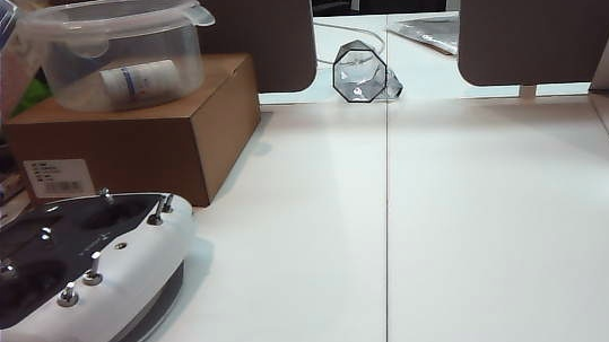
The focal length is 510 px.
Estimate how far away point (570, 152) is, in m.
0.555
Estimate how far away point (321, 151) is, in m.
0.587
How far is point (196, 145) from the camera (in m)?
0.455
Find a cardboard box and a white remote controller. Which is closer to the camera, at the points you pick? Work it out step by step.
Cardboard box: at (148, 128), depth ≈ 44.7 cm
White remote controller: at (79, 269), depth ≈ 30.8 cm
Comparison: 30.8 < 44.7
Answer: white remote controller
